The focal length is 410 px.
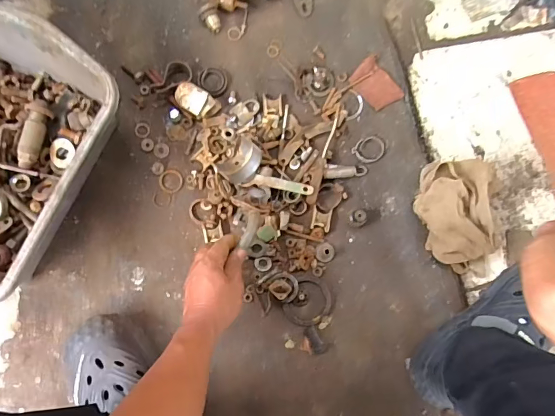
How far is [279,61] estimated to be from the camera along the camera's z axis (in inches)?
25.30

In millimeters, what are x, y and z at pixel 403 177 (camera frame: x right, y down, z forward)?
(192, -46, 638)

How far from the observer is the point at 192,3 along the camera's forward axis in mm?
636

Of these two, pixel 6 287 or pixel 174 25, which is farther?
pixel 174 25

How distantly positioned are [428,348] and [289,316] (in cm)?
20.0

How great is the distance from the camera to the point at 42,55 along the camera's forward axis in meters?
0.527

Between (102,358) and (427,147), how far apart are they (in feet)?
1.891

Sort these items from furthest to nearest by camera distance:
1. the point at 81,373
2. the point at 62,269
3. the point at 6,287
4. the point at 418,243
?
the point at 418,243, the point at 62,269, the point at 81,373, the point at 6,287

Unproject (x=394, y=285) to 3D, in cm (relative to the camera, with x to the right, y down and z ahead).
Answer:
(17.7, 11.9, 61.8)

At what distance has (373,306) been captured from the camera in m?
0.613

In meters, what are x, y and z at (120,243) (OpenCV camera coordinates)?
(-0.228, 0.052, 0.583)

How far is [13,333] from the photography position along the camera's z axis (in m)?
0.545

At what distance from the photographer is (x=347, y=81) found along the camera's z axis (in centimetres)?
64.9

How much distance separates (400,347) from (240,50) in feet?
1.677

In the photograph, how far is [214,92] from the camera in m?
0.626

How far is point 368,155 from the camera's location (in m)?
0.645

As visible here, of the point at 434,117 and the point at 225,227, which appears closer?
the point at 225,227

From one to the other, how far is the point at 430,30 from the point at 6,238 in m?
0.723

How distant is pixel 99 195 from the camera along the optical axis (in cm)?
59.0

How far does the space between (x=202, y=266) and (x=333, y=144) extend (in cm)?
29.8

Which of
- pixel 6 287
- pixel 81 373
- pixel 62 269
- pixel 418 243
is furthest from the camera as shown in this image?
pixel 418 243

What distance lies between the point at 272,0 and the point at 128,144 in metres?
0.311

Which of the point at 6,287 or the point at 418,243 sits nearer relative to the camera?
the point at 6,287
